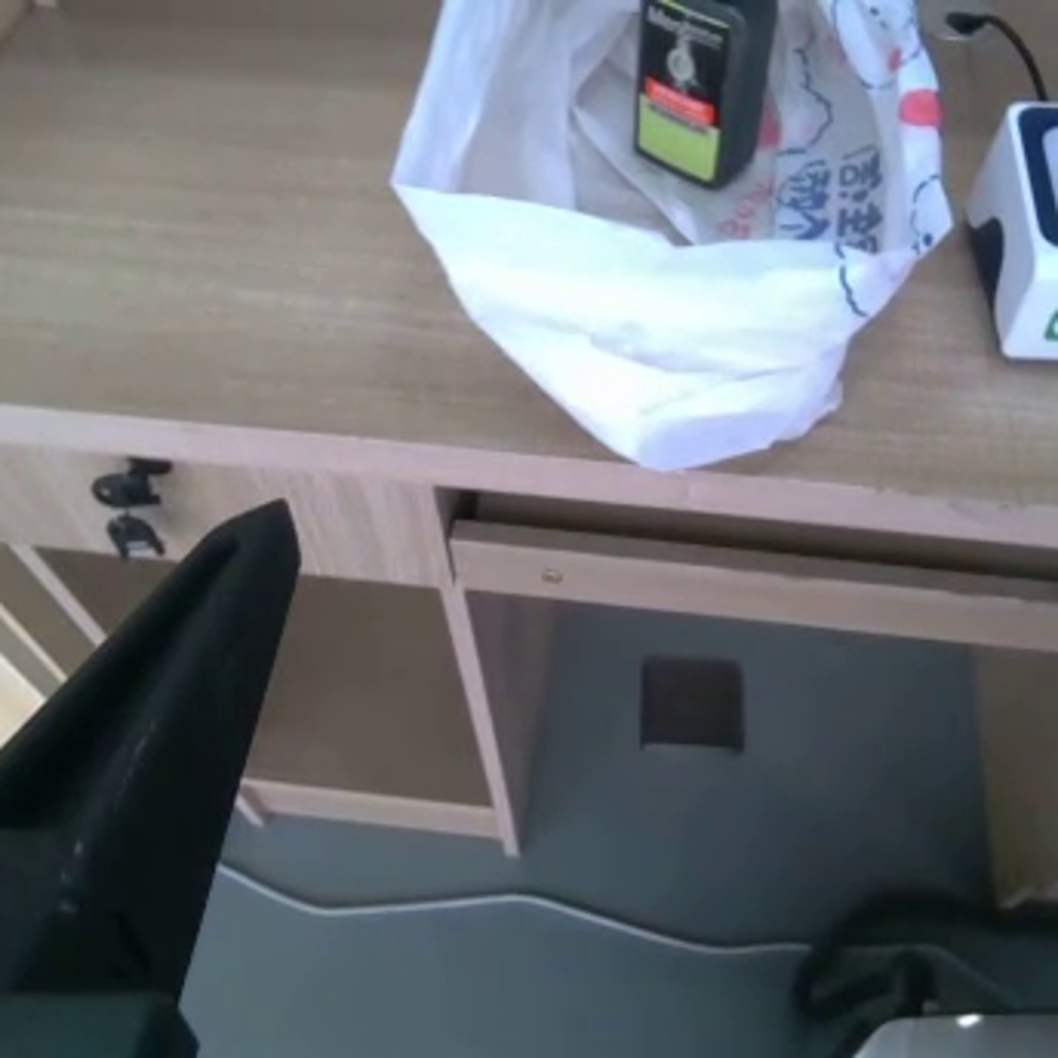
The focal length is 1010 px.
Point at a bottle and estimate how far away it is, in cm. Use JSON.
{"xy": [708, 63], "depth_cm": 48.0}
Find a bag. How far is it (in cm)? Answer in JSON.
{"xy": [675, 296], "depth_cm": 39.8}
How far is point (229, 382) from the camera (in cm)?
45.7
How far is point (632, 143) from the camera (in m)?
0.551
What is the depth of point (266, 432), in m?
0.442
